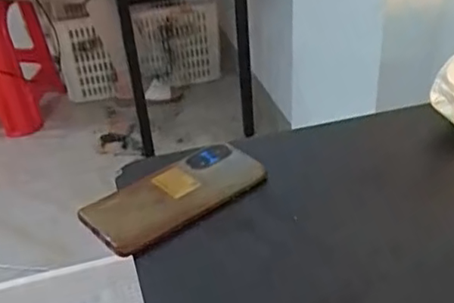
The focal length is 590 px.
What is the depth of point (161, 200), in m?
0.533
